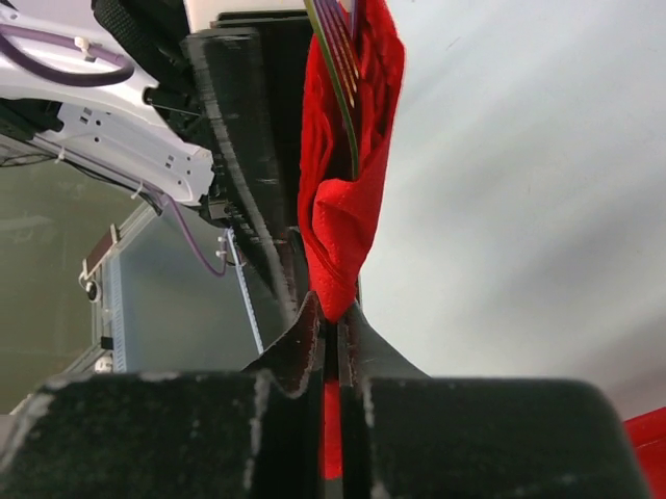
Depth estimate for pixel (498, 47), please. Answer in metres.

0.534 m

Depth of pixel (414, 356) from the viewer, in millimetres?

470 mm

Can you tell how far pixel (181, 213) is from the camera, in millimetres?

870 mm

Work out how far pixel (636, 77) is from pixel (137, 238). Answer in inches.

37.9 in

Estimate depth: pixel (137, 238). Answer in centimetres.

95.7 cm

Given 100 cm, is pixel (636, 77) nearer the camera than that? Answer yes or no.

yes

